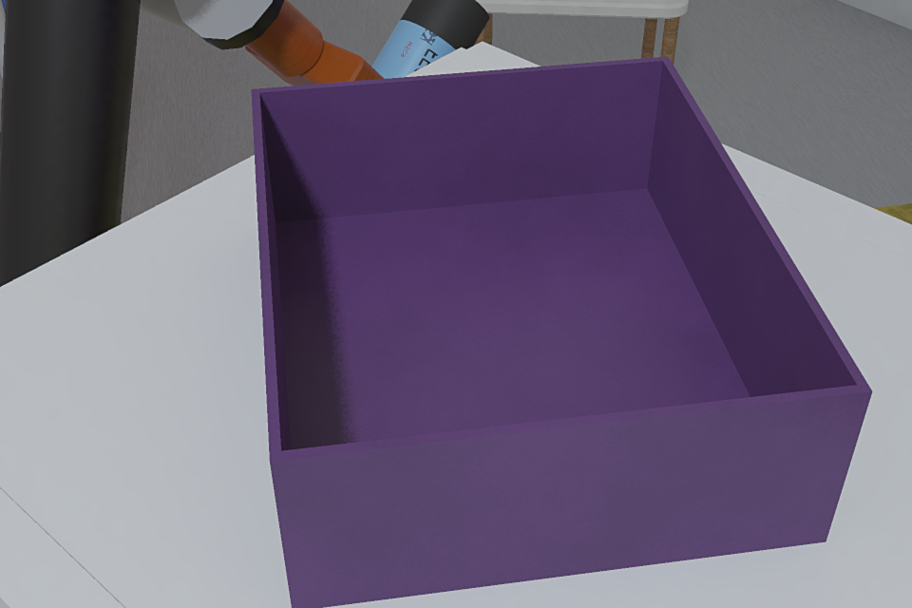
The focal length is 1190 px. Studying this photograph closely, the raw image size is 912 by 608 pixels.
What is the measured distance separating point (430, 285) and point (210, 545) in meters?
0.110

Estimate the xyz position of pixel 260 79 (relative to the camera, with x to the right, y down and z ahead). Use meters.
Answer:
(-0.493, -0.567, 3.004)

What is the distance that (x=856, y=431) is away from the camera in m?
0.266

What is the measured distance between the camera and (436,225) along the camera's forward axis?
38.6cm

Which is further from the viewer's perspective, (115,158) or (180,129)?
(180,129)

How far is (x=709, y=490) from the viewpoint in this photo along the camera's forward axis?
0.271 meters

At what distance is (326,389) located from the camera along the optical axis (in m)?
0.328

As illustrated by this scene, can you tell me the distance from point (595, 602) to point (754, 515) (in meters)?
0.043

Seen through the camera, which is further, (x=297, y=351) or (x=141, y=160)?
(x=141, y=160)

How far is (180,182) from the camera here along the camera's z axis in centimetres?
264.9

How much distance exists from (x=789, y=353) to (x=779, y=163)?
8.260 feet

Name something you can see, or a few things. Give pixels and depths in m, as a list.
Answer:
- bin [528, 314]: 0.352 m

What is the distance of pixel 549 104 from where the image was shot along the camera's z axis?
1.231 ft

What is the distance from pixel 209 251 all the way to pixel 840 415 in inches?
8.14

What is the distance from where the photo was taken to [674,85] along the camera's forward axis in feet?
1.189

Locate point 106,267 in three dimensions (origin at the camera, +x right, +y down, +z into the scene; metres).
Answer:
(-0.110, -0.012, 0.375)

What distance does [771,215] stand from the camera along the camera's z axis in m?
0.396

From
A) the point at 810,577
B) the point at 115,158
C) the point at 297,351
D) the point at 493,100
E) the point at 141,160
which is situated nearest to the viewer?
the point at 810,577
